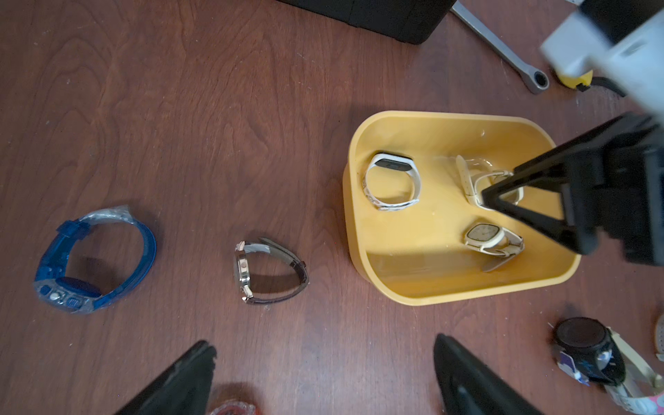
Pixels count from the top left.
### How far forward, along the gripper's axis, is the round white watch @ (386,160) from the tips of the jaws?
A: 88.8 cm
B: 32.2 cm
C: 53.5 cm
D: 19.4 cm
D

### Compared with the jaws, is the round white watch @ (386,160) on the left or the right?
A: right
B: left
A

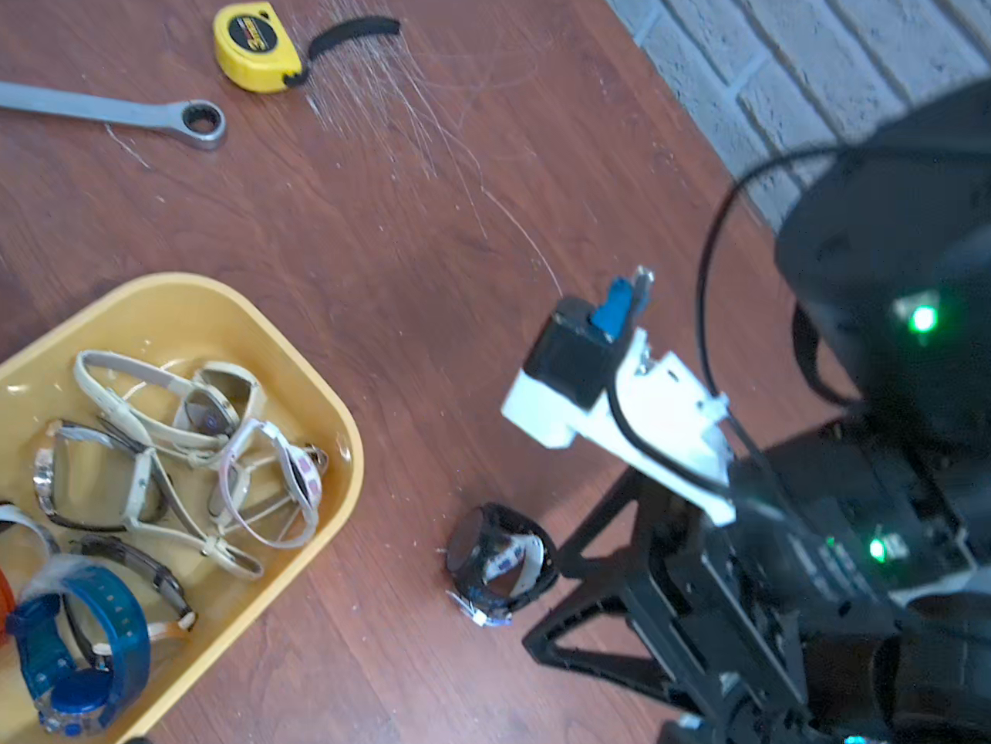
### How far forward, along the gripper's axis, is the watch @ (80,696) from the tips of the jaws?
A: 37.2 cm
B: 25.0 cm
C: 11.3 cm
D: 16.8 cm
C

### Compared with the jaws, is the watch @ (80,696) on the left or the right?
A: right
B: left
B

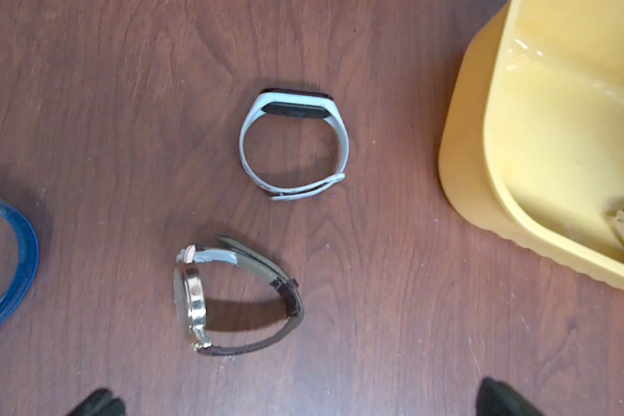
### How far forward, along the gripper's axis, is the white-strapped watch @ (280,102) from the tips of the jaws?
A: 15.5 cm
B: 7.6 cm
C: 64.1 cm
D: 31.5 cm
A

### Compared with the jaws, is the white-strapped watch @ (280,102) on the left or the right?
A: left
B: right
A

